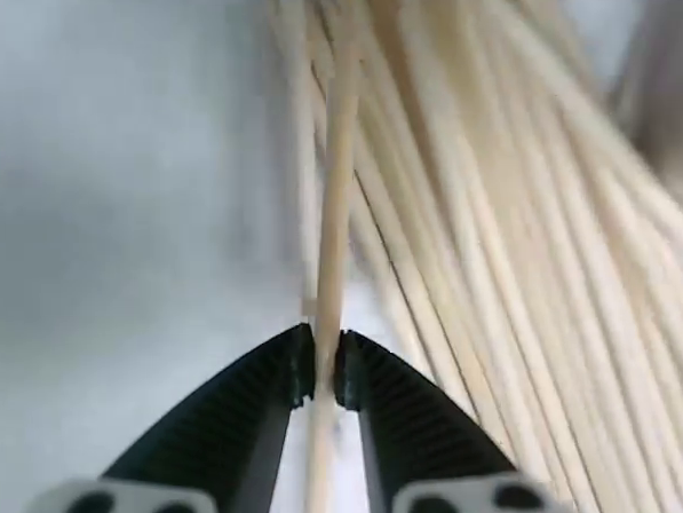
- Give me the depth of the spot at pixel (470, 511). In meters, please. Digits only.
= 0.073
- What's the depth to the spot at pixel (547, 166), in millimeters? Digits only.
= 127
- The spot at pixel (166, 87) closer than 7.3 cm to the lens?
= no
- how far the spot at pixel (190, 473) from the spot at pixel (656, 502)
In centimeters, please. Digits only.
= 15.4
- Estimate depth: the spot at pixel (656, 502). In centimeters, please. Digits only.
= 16.3
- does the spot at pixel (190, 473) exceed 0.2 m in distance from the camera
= no
